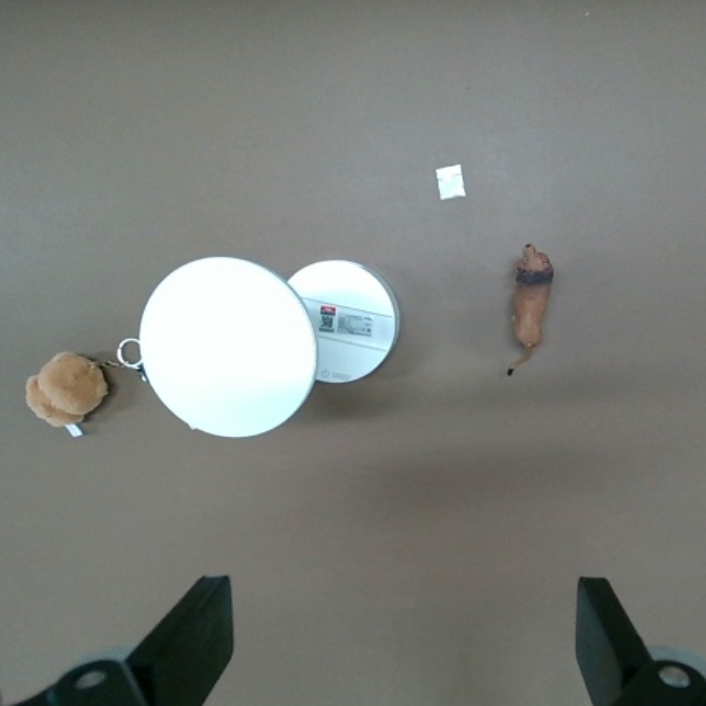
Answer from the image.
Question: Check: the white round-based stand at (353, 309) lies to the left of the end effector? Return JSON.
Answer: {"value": true}

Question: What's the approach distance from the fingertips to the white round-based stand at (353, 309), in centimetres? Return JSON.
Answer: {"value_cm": 40.5}

